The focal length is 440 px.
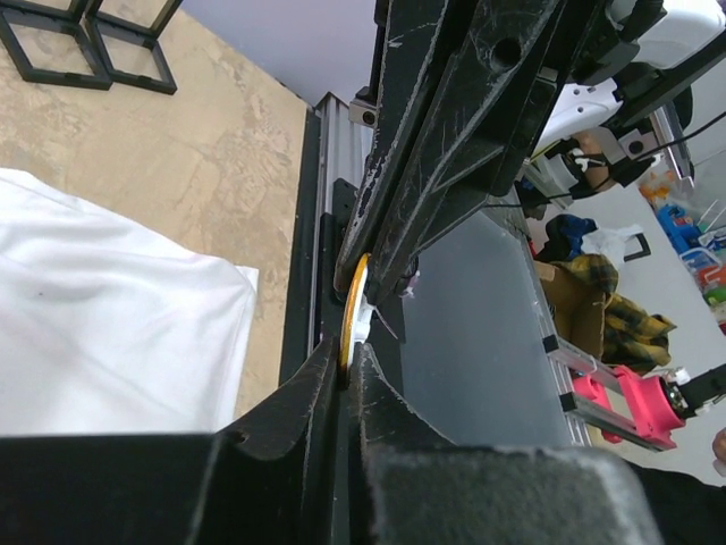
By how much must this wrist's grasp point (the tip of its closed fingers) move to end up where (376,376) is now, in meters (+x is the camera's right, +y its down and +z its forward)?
(0.010, 0.000, -0.041)

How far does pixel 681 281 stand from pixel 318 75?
7.607 ft

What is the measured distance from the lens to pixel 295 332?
43.2cm

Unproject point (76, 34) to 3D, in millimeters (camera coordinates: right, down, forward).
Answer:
(-273, -224, 407)

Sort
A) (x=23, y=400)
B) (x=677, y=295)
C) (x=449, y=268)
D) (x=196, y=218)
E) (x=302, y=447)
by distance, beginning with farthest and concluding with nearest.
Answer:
(x=677, y=295)
(x=449, y=268)
(x=196, y=218)
(x=23, y=400)
(x=302, y=447)

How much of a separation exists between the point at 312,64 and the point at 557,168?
3.289 feet

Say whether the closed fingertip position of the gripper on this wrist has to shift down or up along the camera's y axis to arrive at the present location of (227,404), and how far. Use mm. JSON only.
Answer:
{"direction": "down", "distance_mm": 75}

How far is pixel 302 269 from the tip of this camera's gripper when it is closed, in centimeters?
34.0

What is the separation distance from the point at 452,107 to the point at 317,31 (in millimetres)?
587

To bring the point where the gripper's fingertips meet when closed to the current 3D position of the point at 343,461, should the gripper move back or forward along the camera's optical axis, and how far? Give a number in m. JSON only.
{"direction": "back", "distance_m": 0.108}

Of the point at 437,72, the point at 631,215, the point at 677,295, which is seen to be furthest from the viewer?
the point at 631,215

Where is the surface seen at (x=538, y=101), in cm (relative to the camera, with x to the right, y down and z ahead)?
(5.9, -6.1, 15.4)

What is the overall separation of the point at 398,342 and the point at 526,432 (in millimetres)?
264

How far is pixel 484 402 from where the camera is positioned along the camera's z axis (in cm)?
59.2

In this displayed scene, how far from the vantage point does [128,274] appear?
1.099 ft

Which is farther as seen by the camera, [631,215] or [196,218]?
[631,215]

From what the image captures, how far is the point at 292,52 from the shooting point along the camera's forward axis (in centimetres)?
64.7

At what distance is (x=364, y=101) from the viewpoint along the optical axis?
19.4 centimetres

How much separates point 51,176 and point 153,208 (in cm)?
7.6

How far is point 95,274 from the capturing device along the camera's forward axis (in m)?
0.317

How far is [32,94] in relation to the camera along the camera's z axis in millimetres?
353

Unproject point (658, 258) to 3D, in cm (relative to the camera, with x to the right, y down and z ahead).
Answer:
(154.7, -9.5, 235.0)

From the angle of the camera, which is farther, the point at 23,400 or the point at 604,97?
the point at 604,97

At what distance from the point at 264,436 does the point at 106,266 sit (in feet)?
1.024

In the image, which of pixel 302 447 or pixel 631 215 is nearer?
pixel 302 447

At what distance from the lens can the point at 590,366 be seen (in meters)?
0.873

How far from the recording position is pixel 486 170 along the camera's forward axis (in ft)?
0.565
